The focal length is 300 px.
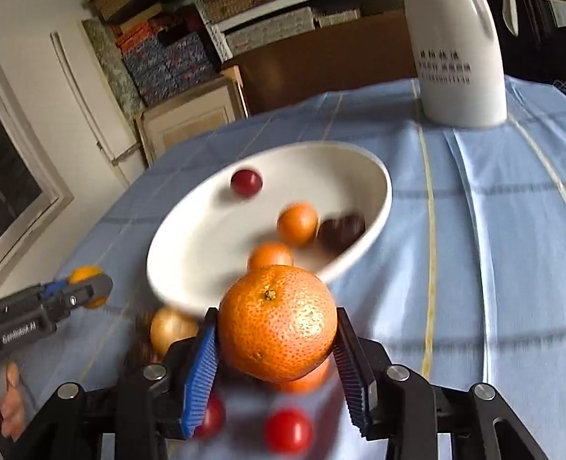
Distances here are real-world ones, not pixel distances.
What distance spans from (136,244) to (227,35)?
3.785ft

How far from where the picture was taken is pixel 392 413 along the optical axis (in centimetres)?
6.0

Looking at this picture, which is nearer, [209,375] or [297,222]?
[209,375]

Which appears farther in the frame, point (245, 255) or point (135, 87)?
point (135, 87)

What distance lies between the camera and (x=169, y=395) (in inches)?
2.56

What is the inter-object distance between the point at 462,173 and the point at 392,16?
3.235 ft

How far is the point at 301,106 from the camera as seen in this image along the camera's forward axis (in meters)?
0.637

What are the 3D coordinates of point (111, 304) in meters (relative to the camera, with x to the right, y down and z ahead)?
(-0.215, 0.092, 0.326)

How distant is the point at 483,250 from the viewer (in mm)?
204

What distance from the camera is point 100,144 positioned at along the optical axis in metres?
1.303

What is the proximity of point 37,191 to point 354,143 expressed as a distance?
1431mm

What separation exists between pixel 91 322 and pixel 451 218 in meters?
0.420

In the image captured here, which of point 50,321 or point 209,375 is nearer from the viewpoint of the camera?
point 209,375

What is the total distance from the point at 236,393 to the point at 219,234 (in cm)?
19.6

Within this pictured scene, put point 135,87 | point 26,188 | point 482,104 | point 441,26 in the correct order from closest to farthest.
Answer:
point 441,26, point 482,104, point 26,188, point 135,87

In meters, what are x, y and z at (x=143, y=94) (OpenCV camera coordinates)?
(-0.797, -0.783, 1.476)

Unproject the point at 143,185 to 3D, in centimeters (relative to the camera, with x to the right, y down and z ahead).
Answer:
(-30.9, -10.1, 61.4)

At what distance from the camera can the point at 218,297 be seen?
257 mm

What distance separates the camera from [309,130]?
0.523m

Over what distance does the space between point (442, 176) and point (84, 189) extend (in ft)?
4.881

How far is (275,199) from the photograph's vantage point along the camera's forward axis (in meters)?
0.358

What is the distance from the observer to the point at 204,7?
3.361 feet

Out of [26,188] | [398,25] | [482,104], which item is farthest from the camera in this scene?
[26,188]
